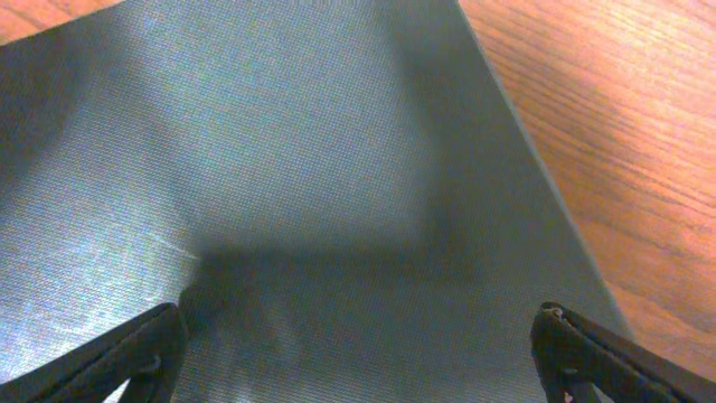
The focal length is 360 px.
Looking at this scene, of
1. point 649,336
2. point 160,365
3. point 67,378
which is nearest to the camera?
point 67,378

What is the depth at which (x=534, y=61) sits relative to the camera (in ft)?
0.69

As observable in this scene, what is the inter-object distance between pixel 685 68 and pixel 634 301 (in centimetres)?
14.6

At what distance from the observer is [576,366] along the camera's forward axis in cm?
7.5

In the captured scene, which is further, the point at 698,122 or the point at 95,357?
the point at 698,122

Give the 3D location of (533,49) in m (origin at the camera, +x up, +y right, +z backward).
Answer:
(0.087, 0.104, -0.210)

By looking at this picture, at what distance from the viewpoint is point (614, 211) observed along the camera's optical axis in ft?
0.68

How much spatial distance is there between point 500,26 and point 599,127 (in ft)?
0.27

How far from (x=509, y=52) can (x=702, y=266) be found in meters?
0.17

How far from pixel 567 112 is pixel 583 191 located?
0.153 feet

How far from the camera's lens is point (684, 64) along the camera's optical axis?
0.724ft

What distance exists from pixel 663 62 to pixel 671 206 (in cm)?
8.8

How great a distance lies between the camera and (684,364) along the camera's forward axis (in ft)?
0.67

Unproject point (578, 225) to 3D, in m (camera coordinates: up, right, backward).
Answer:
(-0.014, 0.126, -0.203)

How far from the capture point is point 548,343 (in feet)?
0.28

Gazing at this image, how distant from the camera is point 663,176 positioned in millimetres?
212

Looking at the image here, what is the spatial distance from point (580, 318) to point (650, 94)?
0.21 meters

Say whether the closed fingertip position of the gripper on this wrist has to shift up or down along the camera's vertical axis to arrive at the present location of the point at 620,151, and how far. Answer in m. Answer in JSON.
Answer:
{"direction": "up", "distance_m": 0.063}

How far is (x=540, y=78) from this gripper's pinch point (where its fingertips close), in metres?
0.19

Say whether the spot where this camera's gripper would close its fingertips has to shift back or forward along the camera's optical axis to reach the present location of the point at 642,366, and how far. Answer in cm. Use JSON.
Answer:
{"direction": "back", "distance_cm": 3.2}

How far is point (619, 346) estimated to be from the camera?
0.228 ft

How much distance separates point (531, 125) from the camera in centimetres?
20.5

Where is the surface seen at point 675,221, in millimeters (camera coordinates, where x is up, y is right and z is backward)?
(-12, 188, -211)

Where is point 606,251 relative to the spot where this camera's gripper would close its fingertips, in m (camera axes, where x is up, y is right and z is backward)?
(0.006, 0.143, -0.109)

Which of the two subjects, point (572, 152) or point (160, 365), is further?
point (572, 152)

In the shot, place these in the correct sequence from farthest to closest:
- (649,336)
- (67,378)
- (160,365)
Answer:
1. (649,336)
2. (160,365)
3. (67,378)
